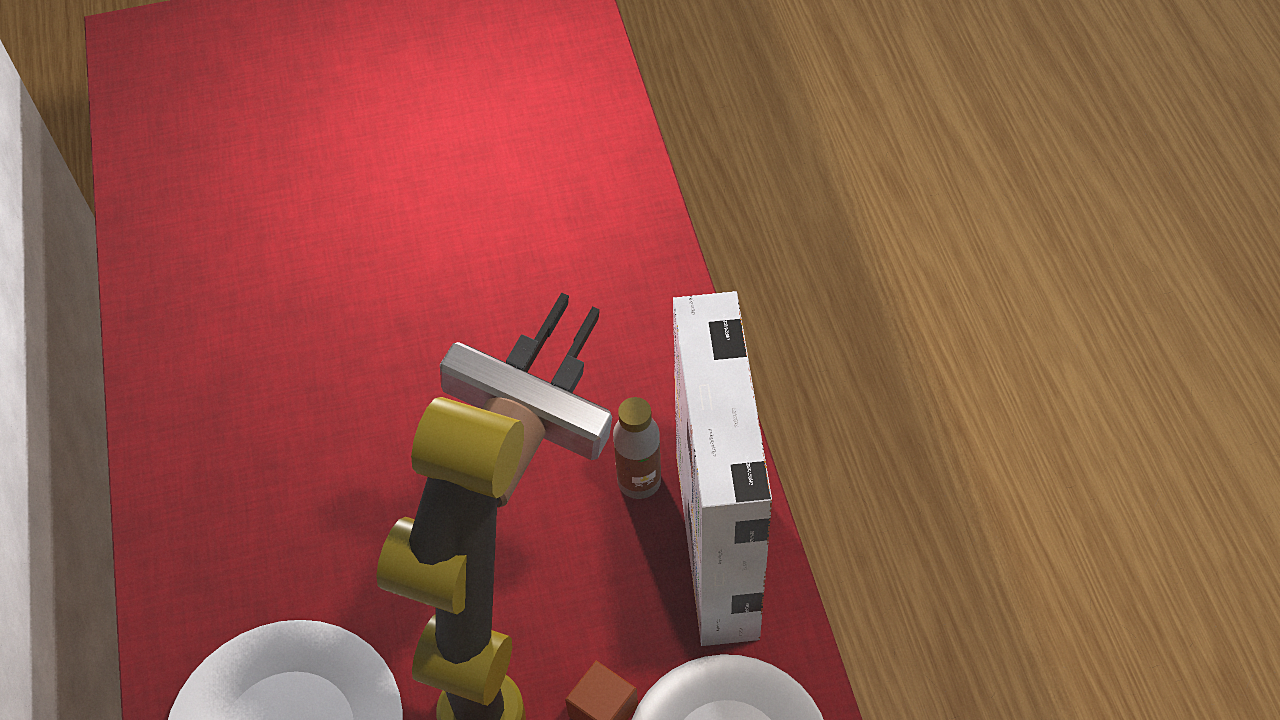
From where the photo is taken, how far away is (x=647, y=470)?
1.411 metres

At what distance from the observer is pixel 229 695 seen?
4.422 ft

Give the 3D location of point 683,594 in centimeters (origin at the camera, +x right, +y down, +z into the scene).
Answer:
(4.1, 21.9, 139.6)

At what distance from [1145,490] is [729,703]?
4.059 feet

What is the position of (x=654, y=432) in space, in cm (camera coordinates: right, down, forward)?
(1.3, 6.7, 137.9)

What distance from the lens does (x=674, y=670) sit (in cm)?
133.8

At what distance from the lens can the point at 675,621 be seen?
138.1 cm

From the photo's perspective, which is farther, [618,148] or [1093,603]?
[1093,603]

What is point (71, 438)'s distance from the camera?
5.865 feet

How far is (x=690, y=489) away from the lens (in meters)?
1.280

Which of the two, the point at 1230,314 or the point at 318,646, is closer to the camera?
the point at 318,646

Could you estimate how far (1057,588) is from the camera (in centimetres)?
225.1

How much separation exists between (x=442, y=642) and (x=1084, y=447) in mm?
1487

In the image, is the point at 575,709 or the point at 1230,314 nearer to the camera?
the point at 575,709

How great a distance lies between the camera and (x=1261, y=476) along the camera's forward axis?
2.346 metres

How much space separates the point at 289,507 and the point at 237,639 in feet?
0.485

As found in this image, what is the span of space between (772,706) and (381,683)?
1.150 ft

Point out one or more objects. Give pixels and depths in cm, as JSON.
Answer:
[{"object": "cube", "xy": [601, 696], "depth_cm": 129.7}, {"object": "box", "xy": [720, 467], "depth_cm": 116.0}]
